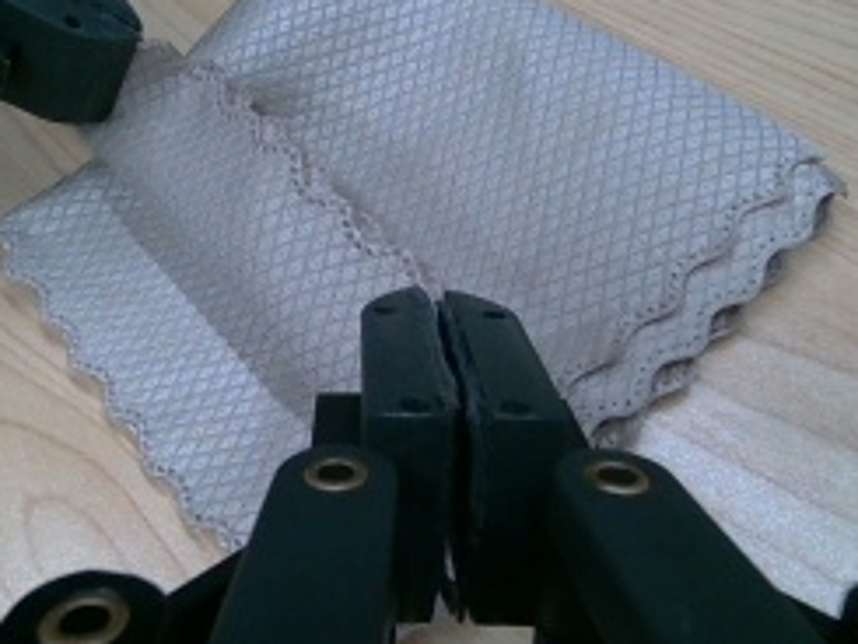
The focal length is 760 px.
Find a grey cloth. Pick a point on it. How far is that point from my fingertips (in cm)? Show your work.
Where the fingertips would meet: pixel (430, 376), depth: about 11.2 cm
Grey cloth: pixel (404, 131), depth: about 14.1 cm
Forward = object depth - fingertip depth = 14.1 - 11.2 = 2.9 cm
Right of the fingertips: about -0.2 cm
Down from the fingertips: about -4.4 cm
Distance = sqrt(forward^2 + right^2 + down^2) = sqrt(2.9^2 + (-0.2)^2 + (-4.4)^2) = 5.3 cm
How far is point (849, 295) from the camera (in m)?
0.13
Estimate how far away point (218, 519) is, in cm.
12.4
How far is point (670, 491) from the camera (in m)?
0.07
